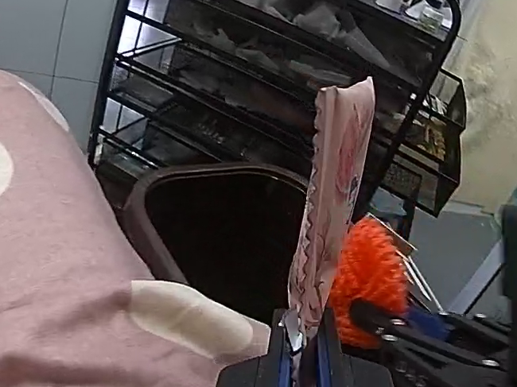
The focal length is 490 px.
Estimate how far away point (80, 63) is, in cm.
122.0
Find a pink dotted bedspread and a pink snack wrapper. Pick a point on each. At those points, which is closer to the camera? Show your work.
Pink dotted bedspread: pixel (10, 302), depth: about 19.4 cm
Pink snack wrapper: pixel (334, 191), depth: about 10.0 cm
Comparison: 10.0 < 19.4
Answer: pink snack wrapper
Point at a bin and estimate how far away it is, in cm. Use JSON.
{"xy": [217, 222], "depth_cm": 51.5}
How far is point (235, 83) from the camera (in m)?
0.726
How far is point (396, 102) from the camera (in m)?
0.656
